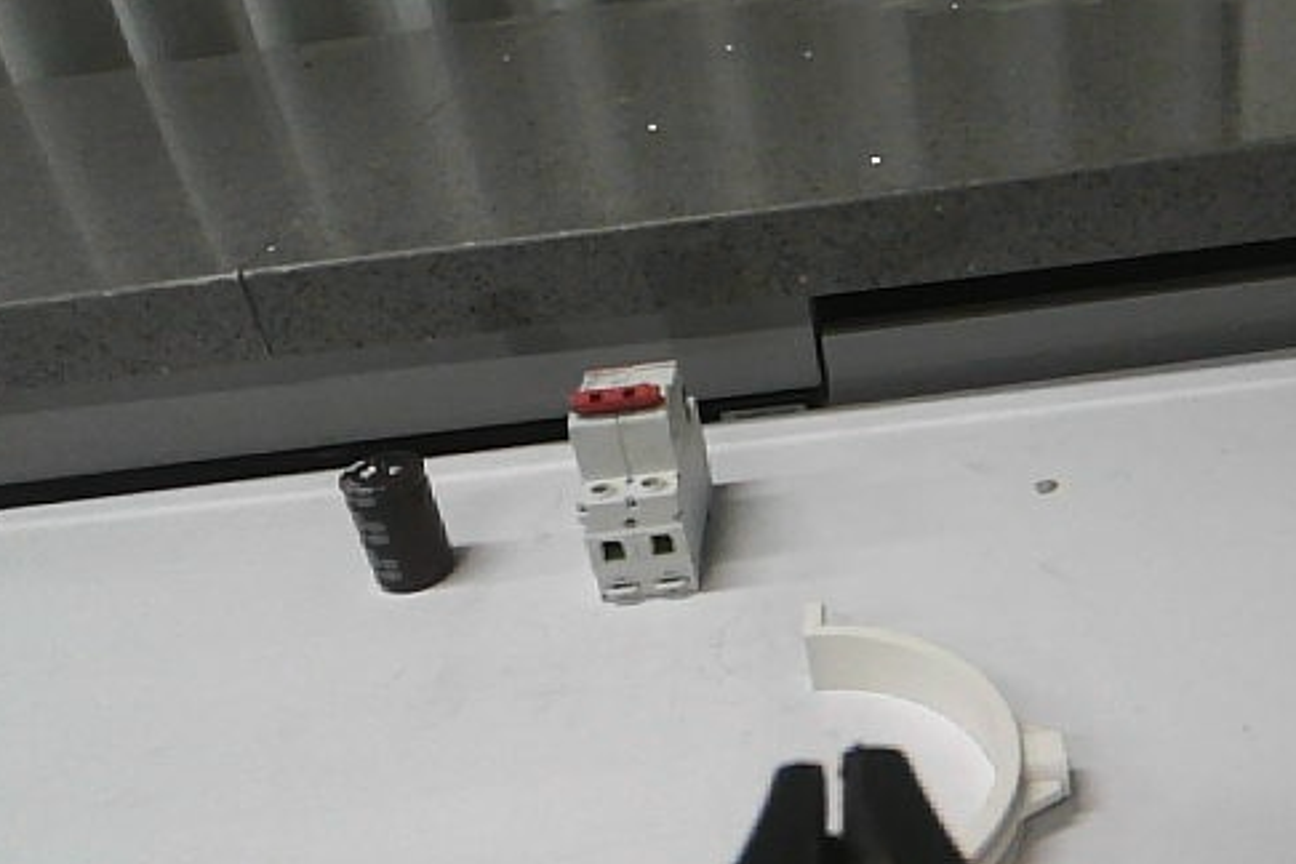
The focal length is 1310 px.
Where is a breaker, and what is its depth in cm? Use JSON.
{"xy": [638, 444], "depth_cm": 45.6}
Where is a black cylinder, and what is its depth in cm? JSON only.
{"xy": [385, 489], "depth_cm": 47.7}
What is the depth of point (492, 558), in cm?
50.9
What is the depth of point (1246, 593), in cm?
42.6
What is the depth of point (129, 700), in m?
0.458
